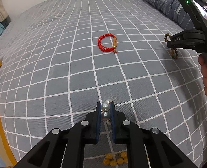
Q: Depth-wise, the spot at pixel (x=43, y=17) or the spot at pixel (x=182, y=79): which comes first?
A: spot at pixel (x=182, y=79)
Q: Let me know the depth of the spot at pixel (x=79, y=10). Report lengths in centimetres. Just the number.
A: 39.3
Q: Between the spot at pixel (x=166, y=21) and the spot at pixel (x=73, y=61), which is nearer the lens?
A: spot at pixel (x=73, y=61)
Q: Q: distance between the spot at pixel (x=43, y=17) and the bed near (x=59, y=59)? Report lengths in centimetres. Just the number.
A: 53.9
Q: If you measured straight from the spot at pixel (x=73, y=61) to the spot at pixel (x=182, y=79) with a ruler, what would you get? Report lengths in centimetres. Just the number.
A: 25.1
Q: So how far away from us is the bed near (x=59, y=59) in this picture? Report lengths in centimetres. Just the number.
A: 19.4
Q: Camera distance of the spot at pixel (x=142, y=15)? Report lengths in centimetres. Just the number.
A: 33.7
Q: From the camera, how far is the spot at pixel (x=141, y=40)? Report lengths in centimetres. Just the number.
A: 22.0
